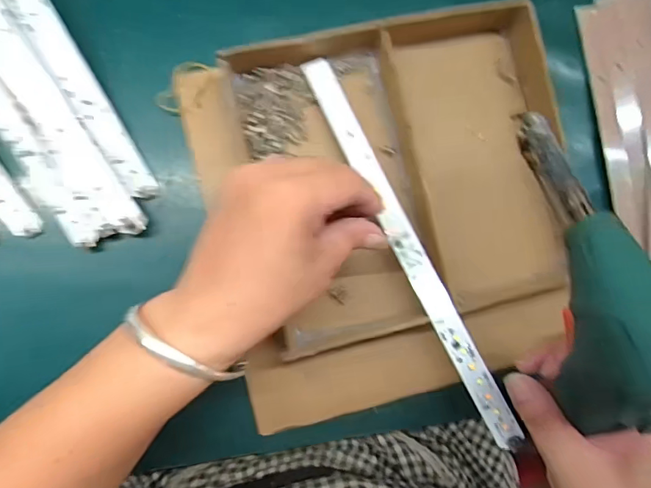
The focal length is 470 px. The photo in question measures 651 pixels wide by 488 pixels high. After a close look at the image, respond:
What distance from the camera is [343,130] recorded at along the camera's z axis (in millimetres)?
327

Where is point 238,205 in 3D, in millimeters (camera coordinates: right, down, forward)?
(-40, -18, 220)

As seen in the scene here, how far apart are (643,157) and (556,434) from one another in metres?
0.233

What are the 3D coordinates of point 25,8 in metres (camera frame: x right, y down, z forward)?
(-0.183, -0.144, 0.295)

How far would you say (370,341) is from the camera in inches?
13.09

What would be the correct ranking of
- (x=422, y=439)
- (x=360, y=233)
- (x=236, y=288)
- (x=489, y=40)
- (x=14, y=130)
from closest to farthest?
(x=236, y=288) → (x=360, y=233) → (x=14, y=130) → (x=489, y=40) → (x=422, y=439)

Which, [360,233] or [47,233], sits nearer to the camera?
[360,233]

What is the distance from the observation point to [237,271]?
22.0 cm

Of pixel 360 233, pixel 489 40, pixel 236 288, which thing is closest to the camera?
pixel 236 288

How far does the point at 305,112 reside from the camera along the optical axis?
13.30 inches

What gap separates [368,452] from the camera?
40.1 centimetres

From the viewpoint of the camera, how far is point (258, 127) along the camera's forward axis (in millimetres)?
325

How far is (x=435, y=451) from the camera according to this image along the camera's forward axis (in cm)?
43.3

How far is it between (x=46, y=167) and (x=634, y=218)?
418mm

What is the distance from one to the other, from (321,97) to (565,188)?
172mm

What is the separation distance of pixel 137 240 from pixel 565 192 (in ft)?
0.893

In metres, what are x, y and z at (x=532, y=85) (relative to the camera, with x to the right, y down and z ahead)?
(0.150, -0.114, 0.333)

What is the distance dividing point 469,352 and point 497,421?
4.5 centimetres

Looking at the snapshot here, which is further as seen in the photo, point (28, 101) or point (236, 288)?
point (28, 101)

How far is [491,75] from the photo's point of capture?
0.360 m

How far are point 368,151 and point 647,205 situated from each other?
0.711ft

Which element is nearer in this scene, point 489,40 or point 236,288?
point 236,288

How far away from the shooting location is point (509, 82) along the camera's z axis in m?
0.349
